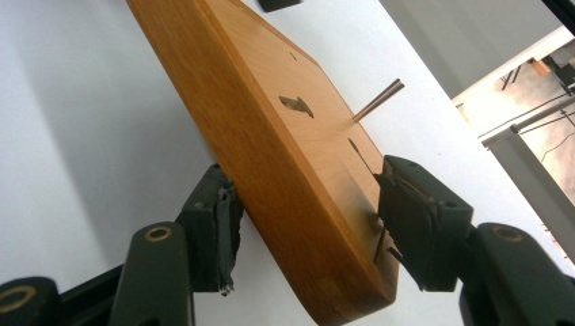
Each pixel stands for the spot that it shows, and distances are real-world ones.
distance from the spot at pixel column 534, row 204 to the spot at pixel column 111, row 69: 6.0 feet.
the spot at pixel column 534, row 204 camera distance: 4.7 feet.
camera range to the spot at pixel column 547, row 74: 15.6 feet.
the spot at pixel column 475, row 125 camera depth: 7.5 feet.
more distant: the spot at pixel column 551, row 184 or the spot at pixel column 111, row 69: The spot at pixel column 551, row 184.
